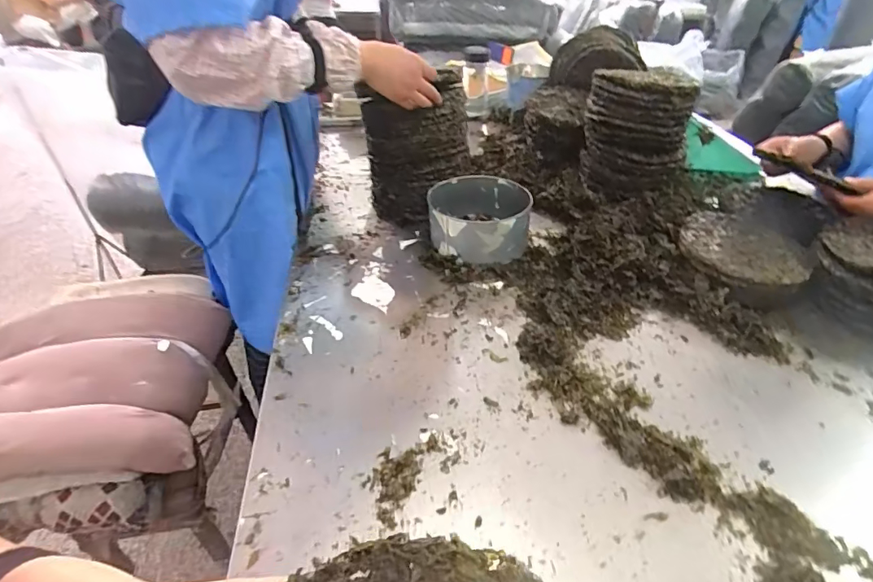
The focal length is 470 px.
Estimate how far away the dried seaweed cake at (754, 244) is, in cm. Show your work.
Edges: (682, 226), (808, 279)
Actual span ~ 23.2 cm
Apparent span = sqrt((808 - 682)**2 + (279 - 226)**2) = 137 px
Distance from the camera = focal length * actual span / apparent span = 470 * 23.2 / 137 = 79.6 cm
